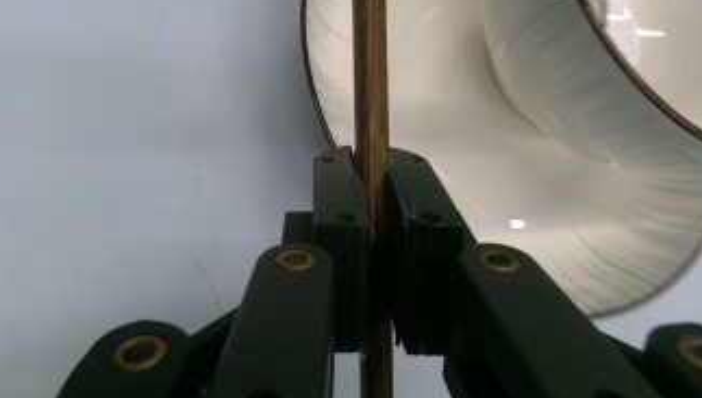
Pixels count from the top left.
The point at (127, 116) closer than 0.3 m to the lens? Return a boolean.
True

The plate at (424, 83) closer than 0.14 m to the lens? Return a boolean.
False

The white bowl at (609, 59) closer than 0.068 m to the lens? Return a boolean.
False

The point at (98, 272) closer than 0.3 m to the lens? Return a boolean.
True

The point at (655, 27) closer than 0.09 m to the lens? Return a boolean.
False

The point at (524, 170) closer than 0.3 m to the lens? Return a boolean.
True

